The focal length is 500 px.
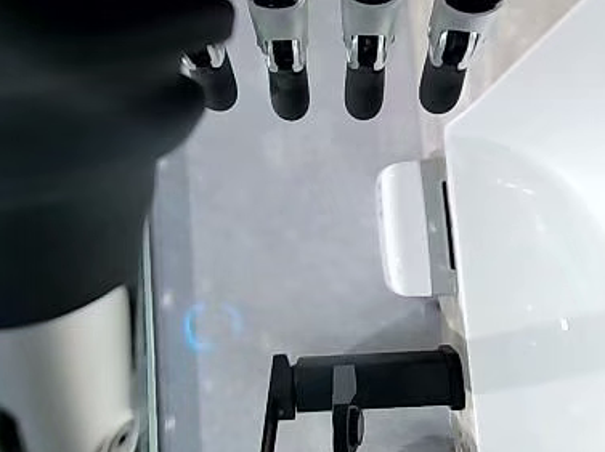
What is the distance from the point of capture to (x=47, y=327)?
0.238ft

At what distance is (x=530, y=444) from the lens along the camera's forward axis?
0.309 metres

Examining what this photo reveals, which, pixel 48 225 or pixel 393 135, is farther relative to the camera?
pixel 393 135

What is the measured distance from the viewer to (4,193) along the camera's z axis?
6.2 cm

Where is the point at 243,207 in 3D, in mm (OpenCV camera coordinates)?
(-70, -21, 593)

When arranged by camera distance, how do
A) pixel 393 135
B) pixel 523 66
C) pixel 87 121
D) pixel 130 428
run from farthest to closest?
pixel 393 135, pixel 523 66, pixel 130 428, pixel 87 121

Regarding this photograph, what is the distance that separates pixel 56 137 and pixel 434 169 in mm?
453

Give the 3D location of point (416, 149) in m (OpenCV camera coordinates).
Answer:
(0.132, -0.088, 0.578)

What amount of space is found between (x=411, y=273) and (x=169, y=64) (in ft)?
1.489

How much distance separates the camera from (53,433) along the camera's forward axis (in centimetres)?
7.8

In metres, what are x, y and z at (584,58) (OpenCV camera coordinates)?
(0.099, -0.059, 0.172)

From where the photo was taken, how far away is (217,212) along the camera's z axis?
59.5cm

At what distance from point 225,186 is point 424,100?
445 millimetres

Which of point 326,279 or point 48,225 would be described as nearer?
point 48,225

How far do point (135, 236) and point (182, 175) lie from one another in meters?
0.535

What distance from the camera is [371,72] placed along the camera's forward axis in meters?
0.163

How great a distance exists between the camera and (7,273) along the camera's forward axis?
0.221 feet

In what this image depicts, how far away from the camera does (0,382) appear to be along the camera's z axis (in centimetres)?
7.4

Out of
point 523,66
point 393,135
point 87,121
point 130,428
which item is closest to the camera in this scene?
point 87,121

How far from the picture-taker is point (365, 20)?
0.147 m

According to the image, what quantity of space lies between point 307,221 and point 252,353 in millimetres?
164

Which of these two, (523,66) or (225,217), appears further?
(225,217)
